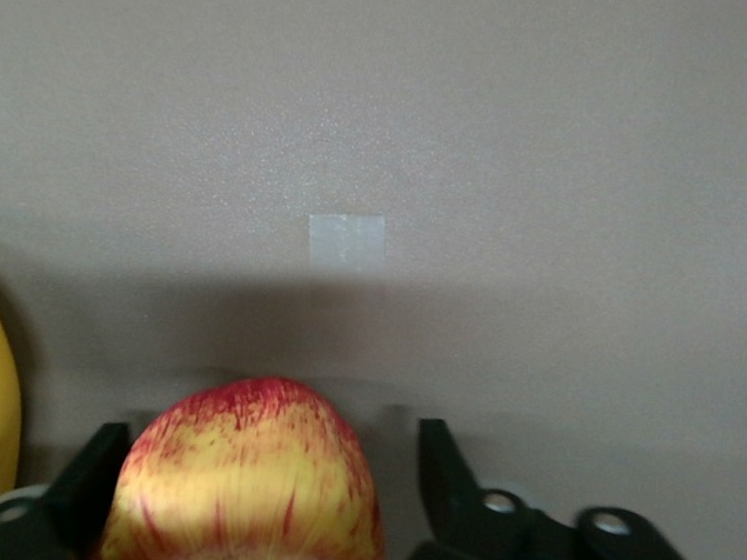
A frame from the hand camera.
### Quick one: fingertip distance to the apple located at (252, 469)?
The gap is 0.049 metres.

